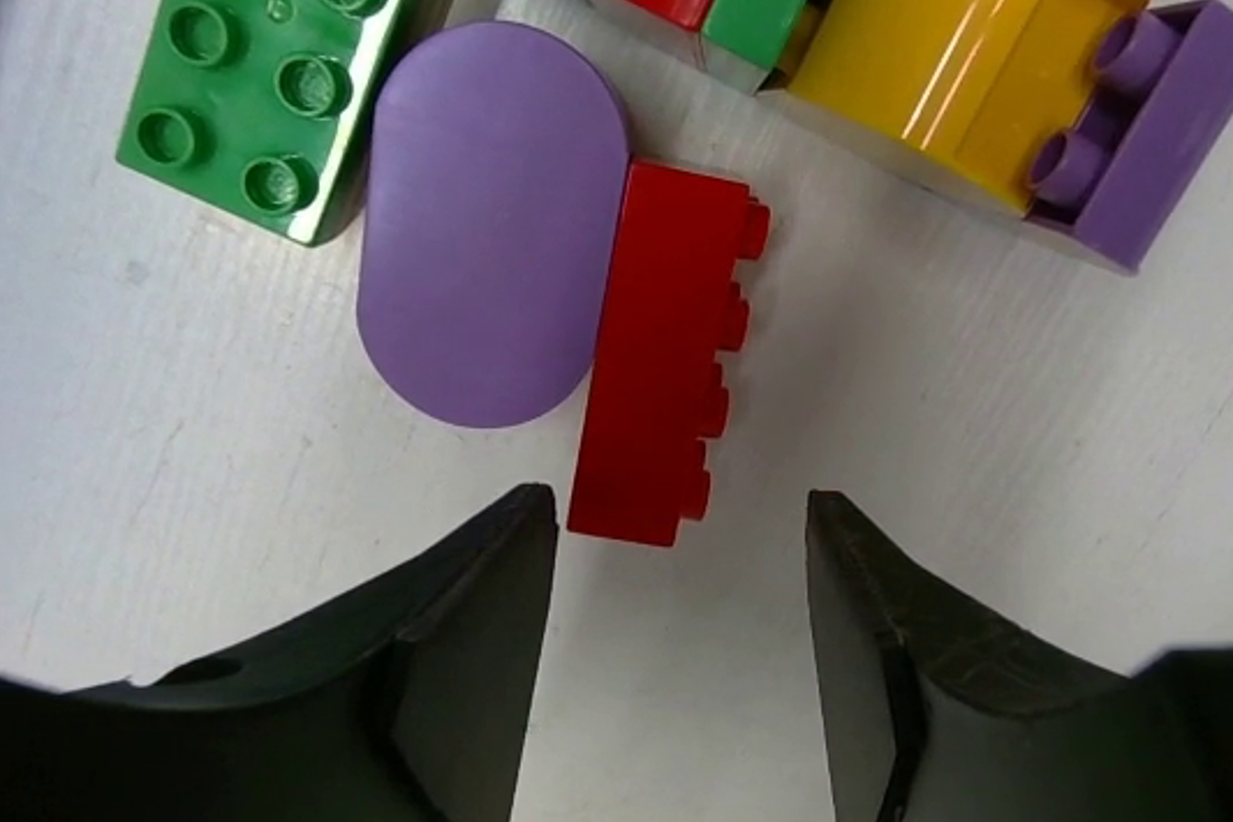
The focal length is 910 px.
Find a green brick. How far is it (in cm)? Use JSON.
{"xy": [276, 38], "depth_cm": 13.3}
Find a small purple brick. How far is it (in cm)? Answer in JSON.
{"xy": [1155, 100], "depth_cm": 11.1}
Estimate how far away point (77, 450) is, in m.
0.179
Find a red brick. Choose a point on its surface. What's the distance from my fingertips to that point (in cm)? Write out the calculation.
Where the fingertips would meet: at (676, 509), depth ≈ 14.9 cm
Red brick: at (662, 360), depth ≈ 15.0 cm
Ahead = object depth − fingertip depth = 15.0 − 14.9 = 0.1 cm
Right of the fingertips ≈ -0.2 cm
Down from the fingertips ≈ -2.5 cm
Distance = √(ahead² + right² + down²) = √(0.1² + (-0.2)² + (-2.5)²) = 2.5 cm
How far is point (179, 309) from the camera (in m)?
0.172
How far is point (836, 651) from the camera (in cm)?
11.4
